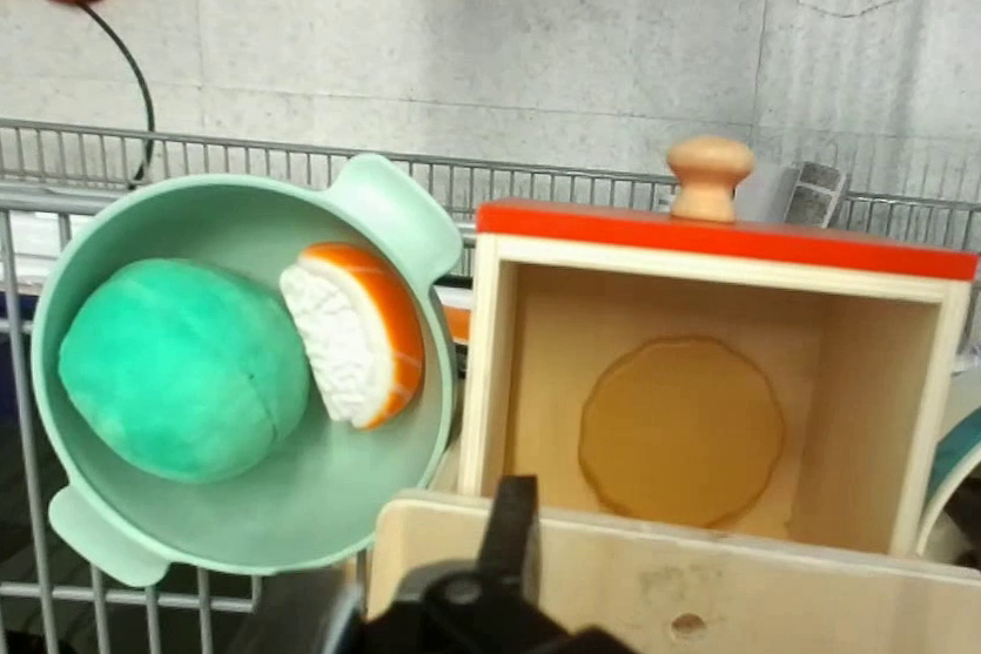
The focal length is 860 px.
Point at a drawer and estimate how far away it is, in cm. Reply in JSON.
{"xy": [725, 238], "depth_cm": 19.2}
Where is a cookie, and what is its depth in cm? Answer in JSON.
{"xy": [680, 431], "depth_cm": 27.6}
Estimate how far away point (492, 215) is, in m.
0.189
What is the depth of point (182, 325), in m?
0.232
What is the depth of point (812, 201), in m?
0.807
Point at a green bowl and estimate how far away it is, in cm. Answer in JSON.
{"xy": [249, 511], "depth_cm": 28.1}
